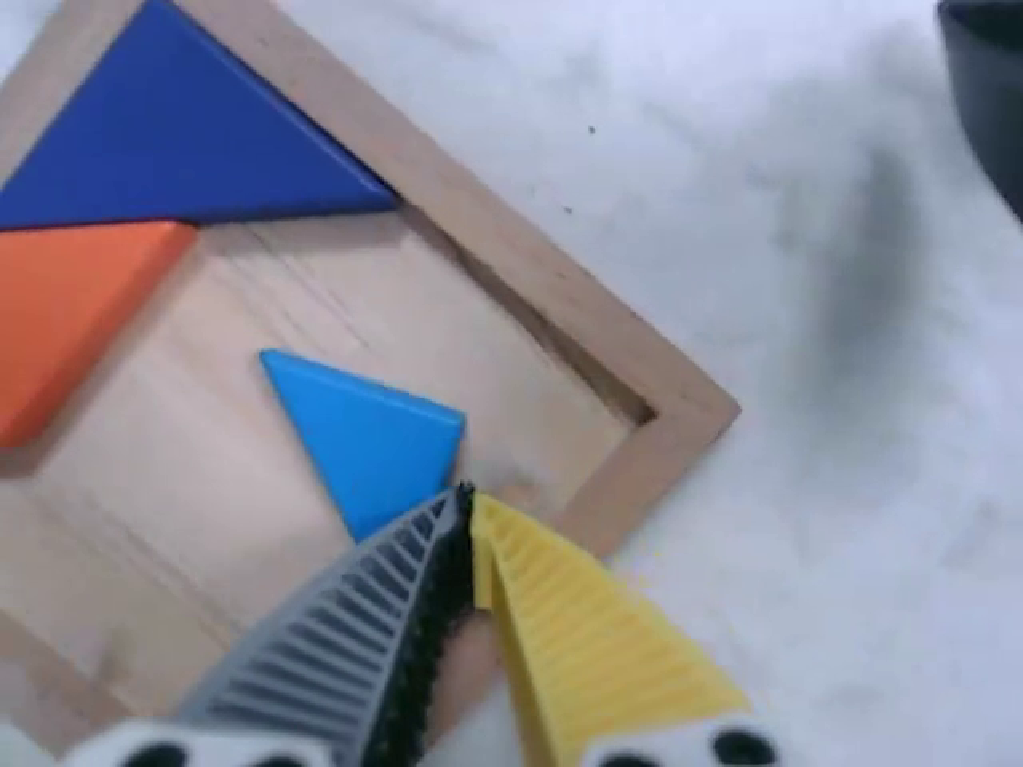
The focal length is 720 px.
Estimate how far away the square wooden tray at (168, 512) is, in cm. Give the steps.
Real size ≈ 12.4 cm
Edge pixels: (17, 721), (479, 182)
Size in the image = √((479 − 17)² + (721 − 182)²) = 710 px
Depth = focal length × real size ÷ size in the image = 720 × 12.4 ÷ 710 = 12.6 cm
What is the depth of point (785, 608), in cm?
12.8
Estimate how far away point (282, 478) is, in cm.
12.7
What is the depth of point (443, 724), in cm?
12.6
